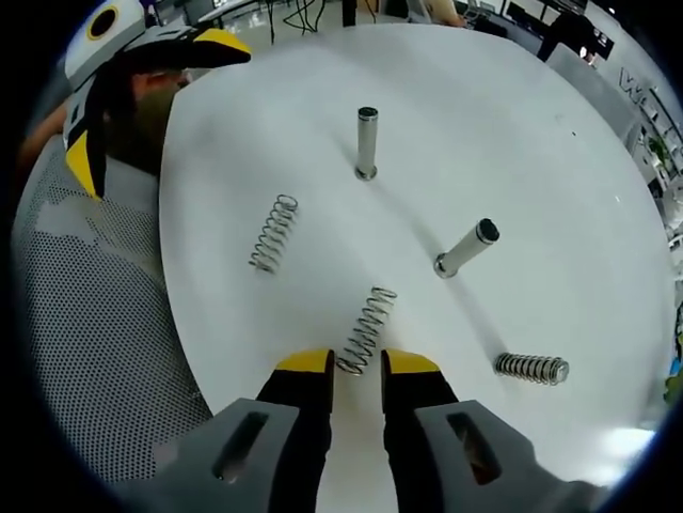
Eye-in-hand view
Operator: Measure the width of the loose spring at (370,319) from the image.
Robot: ~0.6in
